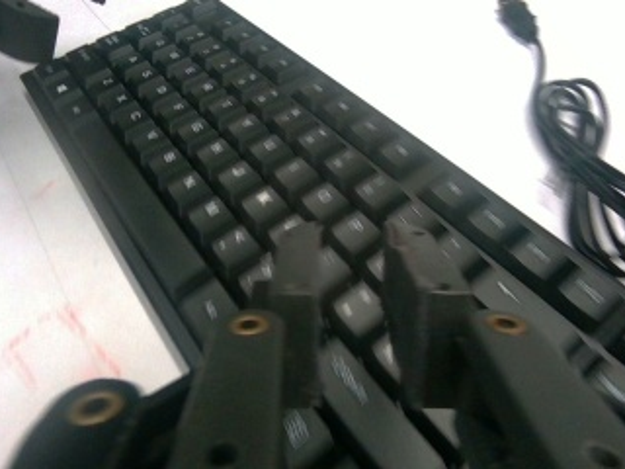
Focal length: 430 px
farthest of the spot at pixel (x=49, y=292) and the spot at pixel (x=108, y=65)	the spot at pixel (x=108, y=65)
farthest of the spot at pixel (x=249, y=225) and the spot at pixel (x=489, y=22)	the spot at pixel (x=489, y=22)
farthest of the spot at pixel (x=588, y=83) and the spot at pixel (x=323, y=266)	the spot at pixel (x=588, y=83)
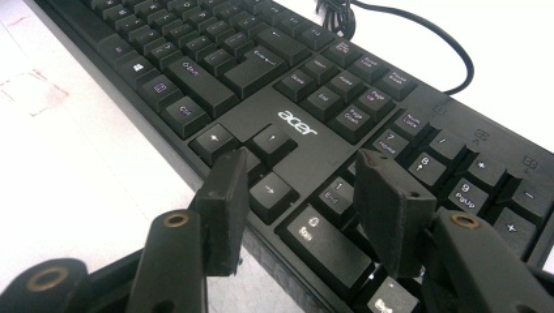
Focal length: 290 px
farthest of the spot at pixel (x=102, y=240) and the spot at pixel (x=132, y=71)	the spot at pixel (x=132, y=71)
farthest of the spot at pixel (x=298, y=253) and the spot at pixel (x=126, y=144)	the spot at pixel (x=126, y=144)
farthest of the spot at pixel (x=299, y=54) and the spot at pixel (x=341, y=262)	the spot at pixel (x=299, y=54)
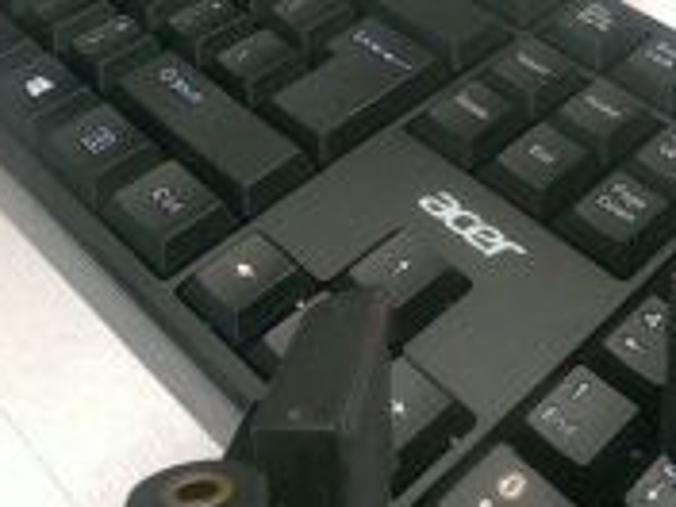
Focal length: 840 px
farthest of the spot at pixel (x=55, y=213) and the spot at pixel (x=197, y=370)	the spot at pixel (x=55, y=213)
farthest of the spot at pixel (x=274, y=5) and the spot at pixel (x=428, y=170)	the spot at pixel (x=274, y=5)
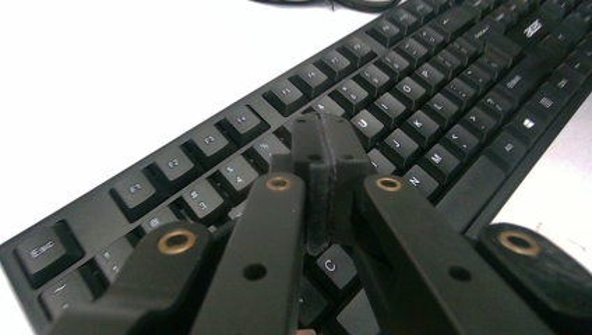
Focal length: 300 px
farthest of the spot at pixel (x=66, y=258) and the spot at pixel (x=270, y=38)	the spot at pixel (x=270, y=38)
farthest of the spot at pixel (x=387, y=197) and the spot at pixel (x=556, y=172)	the spot at pixel (x=556, y=172)
